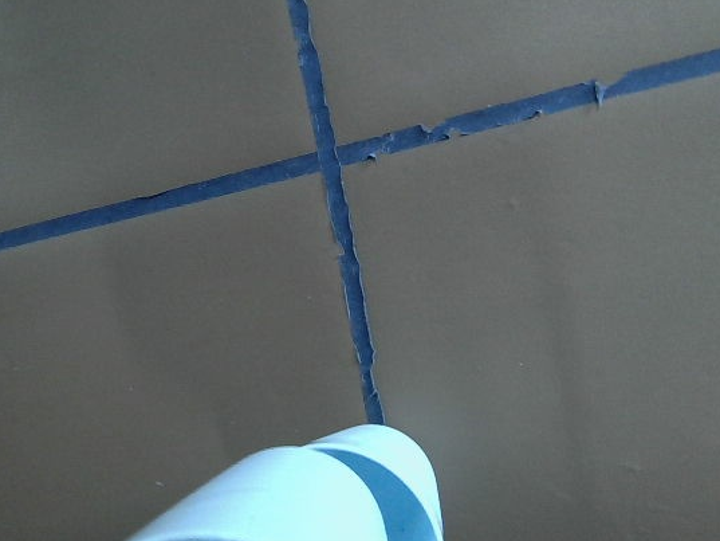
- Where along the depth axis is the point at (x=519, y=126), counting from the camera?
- Approximately 28.8cm
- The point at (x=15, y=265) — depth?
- Approximately 34.0cm
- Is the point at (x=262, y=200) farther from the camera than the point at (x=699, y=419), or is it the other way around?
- The point at (x=262, y=200)
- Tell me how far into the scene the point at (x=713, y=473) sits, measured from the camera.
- Approximately 26.9cm
